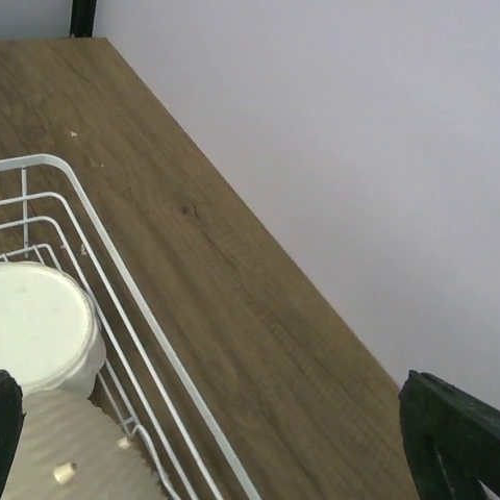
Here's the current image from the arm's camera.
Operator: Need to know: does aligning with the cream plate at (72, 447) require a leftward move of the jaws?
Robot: yes
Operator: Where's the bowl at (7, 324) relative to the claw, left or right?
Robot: left
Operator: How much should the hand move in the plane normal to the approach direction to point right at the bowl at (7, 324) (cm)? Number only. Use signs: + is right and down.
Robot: [-15.0, 10.6]
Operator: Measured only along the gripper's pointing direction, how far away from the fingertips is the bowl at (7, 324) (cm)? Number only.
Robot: 17.6
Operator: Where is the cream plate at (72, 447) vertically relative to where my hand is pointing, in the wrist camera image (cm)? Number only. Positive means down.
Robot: 13.0
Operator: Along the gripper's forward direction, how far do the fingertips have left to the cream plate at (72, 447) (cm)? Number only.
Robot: 9.0
